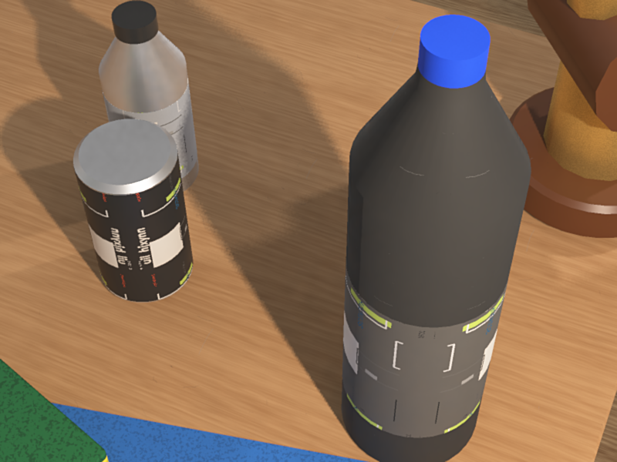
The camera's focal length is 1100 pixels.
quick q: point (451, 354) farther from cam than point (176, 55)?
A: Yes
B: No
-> B: No
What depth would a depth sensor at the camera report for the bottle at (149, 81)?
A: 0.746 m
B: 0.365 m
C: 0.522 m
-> A: 0.746 m
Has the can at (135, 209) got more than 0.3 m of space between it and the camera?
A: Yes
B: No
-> A: Yes
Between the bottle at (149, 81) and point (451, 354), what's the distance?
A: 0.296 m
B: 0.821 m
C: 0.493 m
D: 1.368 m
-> A: 0.296 m
